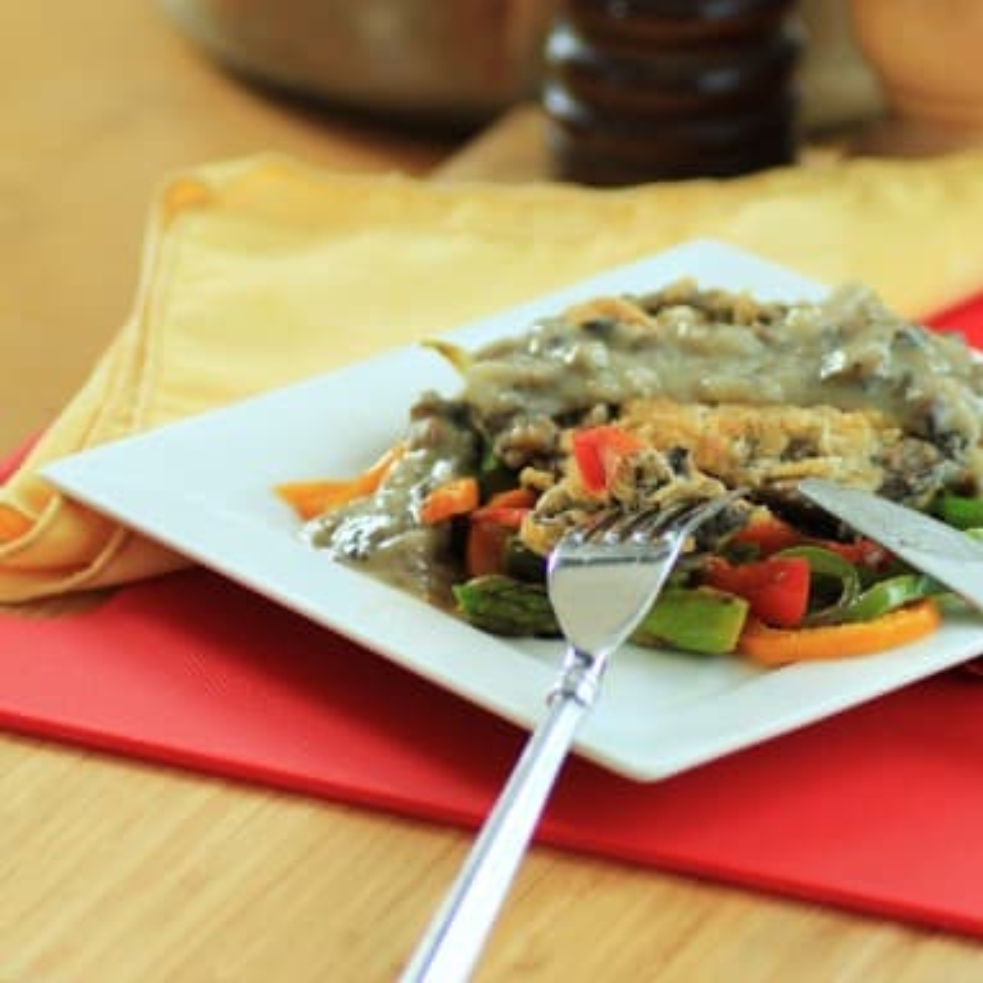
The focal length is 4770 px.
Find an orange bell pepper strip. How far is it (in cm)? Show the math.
Position in the image: (837, 637)
Edges: (740, 650), (940, 619)
Span in pixels = sqrt((940 - 740)**2 + (650 - 619)**2) = 202 px
Real span ~ 4.4 cm
Distance from the camera = focal length * real span / span in pixels = 4770 * 4.4 / 202 = 103.9 cm
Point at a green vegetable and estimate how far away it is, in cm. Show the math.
Position in the image: (655, 630)
Edges: (455, 599), (743, 624)
Span in pixels = sqrt((743 - 455)**2 + (624 - 599)**2) = 289 px
Real span ~ 6.4 cm
Distance from the camera = focal length * real span / span in pixels = 4770 * 6.4 / 289 = 105.6 cm
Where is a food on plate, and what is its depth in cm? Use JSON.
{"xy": [689, 442], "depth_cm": 108.4}
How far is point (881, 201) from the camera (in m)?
1.348
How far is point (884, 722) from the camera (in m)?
1.059
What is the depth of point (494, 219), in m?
1.339
